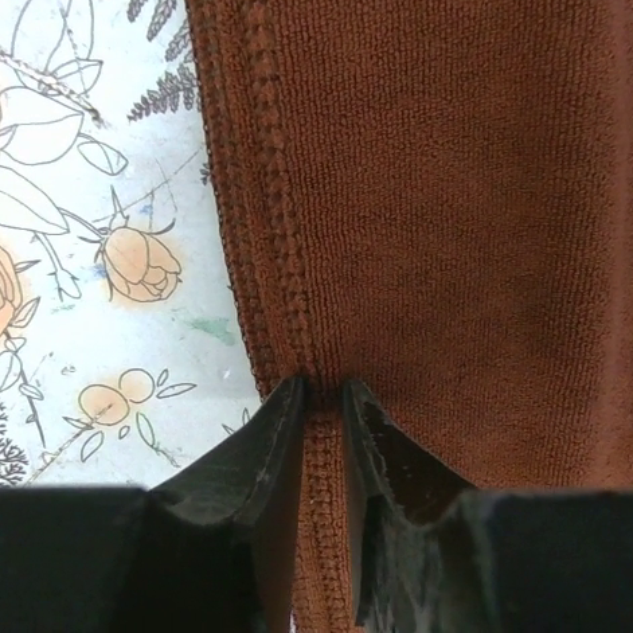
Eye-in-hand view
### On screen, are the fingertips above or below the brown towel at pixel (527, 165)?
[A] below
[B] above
A

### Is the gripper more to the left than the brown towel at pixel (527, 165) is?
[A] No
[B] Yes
B

